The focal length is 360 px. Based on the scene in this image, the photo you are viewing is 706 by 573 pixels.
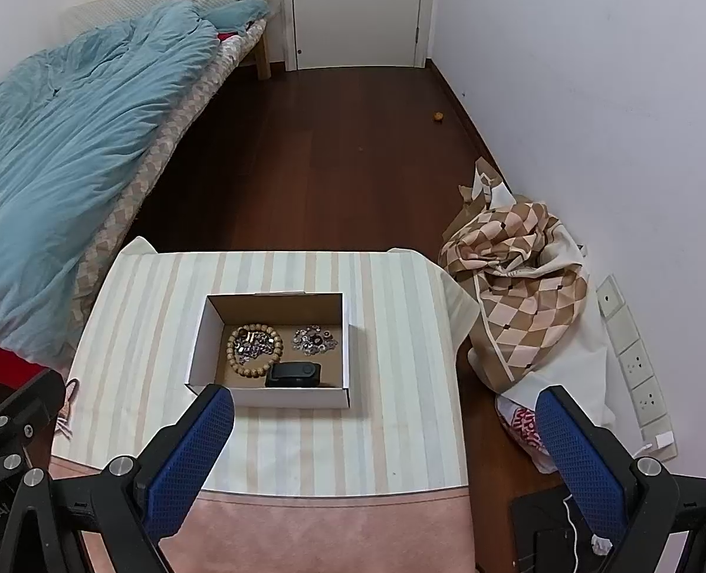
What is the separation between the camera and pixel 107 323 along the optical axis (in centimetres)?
48.8

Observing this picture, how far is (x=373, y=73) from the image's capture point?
2.050m

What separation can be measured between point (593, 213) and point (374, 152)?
0.983m

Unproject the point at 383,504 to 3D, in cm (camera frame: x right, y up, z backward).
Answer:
(2.9, -23.9, -34.8)

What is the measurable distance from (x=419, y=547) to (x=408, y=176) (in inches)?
50.90

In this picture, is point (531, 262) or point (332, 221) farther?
point (332, 221)

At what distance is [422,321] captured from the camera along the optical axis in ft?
1.593

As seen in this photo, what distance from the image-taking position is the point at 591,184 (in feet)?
2.362

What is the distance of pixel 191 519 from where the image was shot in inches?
13.00

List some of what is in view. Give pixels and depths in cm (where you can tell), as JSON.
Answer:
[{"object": "open cardboard box", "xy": [341, 348]}, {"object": "wooden bead bracelet", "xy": [253, 348]}, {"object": "black case", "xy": [293, 374], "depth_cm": 38.7}, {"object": "table", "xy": [410, 414], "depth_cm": 41.0}]

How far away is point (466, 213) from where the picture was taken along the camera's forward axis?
3.155 feet

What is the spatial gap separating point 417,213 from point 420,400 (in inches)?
36.95

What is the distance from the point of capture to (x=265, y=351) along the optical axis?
45.8cm

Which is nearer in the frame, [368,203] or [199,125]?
[368,203]

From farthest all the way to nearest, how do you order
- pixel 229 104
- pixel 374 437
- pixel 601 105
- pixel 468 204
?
pixel 229 104
pixel 468 204
pixel 601 105
pixel 374 437

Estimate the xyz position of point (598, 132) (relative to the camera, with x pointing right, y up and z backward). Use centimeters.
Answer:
(56.9, 36.5, -65.4)

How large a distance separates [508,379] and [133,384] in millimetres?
721

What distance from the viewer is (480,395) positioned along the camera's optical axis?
2.797 feet
